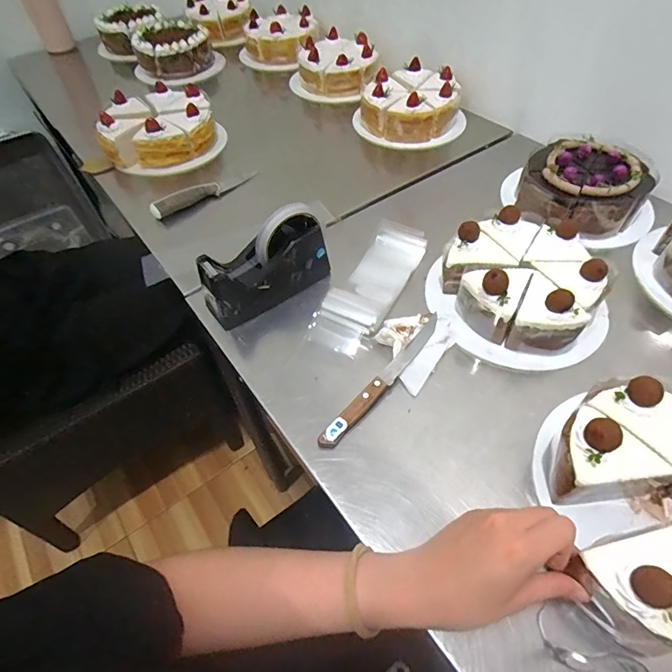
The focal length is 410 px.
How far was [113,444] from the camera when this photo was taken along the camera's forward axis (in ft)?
2.860

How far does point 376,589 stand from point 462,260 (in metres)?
0.351

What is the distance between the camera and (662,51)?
65.3cm

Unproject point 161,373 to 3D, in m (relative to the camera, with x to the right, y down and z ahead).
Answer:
(-0.344, 0.075, 0.819)

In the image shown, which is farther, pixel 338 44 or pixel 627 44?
pixel 338 44

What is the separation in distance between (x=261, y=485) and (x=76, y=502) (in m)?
0.420

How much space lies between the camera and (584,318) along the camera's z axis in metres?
0.421

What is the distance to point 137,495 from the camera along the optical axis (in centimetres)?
104.7

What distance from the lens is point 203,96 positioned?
2.421ft

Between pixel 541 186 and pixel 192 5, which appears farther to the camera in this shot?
pixel 192 5

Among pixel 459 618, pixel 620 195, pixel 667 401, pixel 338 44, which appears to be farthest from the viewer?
pixel 338 44

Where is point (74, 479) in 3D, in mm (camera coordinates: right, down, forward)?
(-536, 293, 848)

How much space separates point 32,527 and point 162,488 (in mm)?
280

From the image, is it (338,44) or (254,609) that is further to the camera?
(338,44)

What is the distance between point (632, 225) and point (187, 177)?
0.710 m

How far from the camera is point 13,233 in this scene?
1199 mm

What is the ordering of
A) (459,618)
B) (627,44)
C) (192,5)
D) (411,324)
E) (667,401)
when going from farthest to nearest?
(192,5) > (627,44) > (411,324) > (667,401) > (459,618)

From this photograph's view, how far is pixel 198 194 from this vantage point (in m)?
0.657

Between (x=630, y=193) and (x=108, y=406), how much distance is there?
921 millimetres

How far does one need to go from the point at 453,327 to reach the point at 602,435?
0.616 ft

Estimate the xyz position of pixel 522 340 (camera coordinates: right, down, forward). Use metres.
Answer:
(0.202, 0.004, 0.448)

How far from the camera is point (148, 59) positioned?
88.6 centimetres

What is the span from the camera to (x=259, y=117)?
1.074 meters
